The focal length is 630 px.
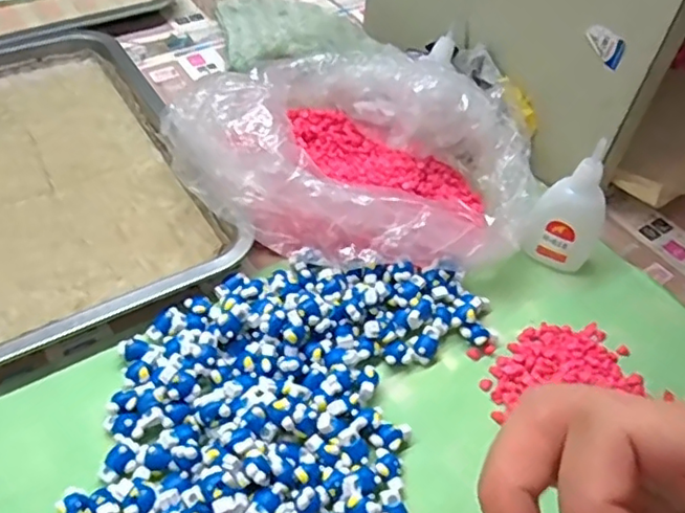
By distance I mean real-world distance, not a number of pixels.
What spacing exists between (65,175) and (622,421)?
0.415m

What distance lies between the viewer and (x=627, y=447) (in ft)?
0.506

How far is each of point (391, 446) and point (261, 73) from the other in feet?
1.000

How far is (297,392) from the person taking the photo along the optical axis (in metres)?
0.337

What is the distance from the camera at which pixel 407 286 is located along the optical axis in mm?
388

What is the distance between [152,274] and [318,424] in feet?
0.505

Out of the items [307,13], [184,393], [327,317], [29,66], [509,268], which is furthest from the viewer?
[307,13]

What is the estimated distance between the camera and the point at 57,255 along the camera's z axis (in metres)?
0.406

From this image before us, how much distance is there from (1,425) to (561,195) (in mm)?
348

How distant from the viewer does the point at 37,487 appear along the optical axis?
1.014 feet

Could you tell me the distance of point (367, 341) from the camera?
1.197ft

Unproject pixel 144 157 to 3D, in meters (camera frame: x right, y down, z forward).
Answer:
(-0.150, -0.075, 0.478)

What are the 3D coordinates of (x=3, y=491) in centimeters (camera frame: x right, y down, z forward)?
(-16.4, 11.4, 30.7)

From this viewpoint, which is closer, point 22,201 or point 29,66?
point 22,201

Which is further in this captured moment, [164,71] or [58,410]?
[164,71]

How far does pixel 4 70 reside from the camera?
0.531 metres

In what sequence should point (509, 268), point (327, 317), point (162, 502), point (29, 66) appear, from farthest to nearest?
point (29, 66), point (509, 268), point (327, 317), point (162, 502)

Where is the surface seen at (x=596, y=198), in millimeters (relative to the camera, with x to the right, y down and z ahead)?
(160, -37, 398)

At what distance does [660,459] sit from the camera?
0.155m

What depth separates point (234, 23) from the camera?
612 millimetres

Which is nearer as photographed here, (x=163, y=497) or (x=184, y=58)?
(x=163, y=497)

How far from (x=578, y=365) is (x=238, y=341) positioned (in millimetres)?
196

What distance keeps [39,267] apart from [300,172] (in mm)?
177
